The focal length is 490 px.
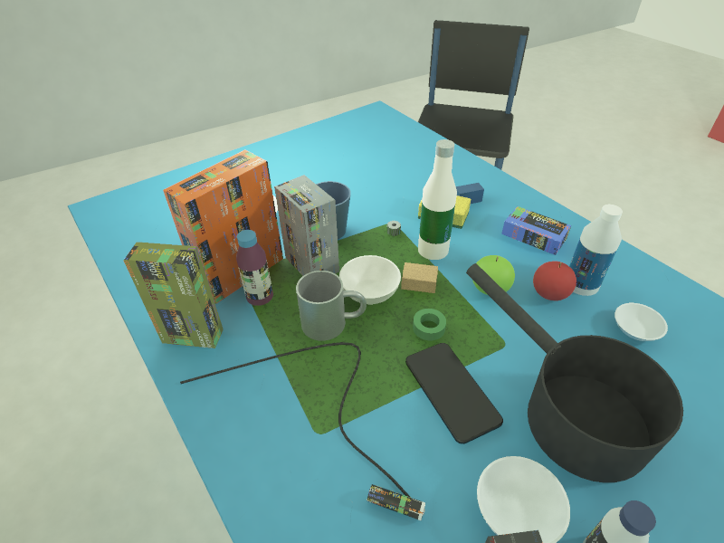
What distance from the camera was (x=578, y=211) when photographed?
102.13 inches

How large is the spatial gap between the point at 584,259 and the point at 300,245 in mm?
486

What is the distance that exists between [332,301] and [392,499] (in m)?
0.290

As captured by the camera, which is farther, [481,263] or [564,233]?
[564,233]

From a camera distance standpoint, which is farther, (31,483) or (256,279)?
(31,483)

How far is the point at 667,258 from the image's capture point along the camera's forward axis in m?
2.322

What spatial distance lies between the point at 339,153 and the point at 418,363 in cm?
66.5

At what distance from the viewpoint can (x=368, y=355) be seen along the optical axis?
0.790 meters

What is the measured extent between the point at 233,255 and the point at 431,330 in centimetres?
35.9

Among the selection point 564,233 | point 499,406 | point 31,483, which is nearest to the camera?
point 499,406

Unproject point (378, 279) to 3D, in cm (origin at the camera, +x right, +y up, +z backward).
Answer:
(3.1, -1.4, -90.5)

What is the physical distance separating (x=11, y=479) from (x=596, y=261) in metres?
1.844

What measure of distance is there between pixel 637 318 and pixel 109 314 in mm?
2006

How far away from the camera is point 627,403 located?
71.8 cm

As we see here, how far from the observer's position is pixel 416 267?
0.895m

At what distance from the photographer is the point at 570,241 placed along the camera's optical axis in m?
0.988

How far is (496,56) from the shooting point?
2261 millimetres

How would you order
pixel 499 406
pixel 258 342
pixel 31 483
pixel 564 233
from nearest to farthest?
pixel 499 406
pixel 258 342
pixel 564 233
pixel 31 483

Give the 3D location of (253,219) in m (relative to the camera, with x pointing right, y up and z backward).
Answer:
(-0.186, 0.089, -0.848)

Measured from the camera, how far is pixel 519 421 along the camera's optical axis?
0.704 m

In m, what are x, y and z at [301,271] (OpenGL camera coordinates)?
(-0.112, 0.001, -0.916)

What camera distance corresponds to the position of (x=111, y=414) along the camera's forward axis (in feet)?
5.786
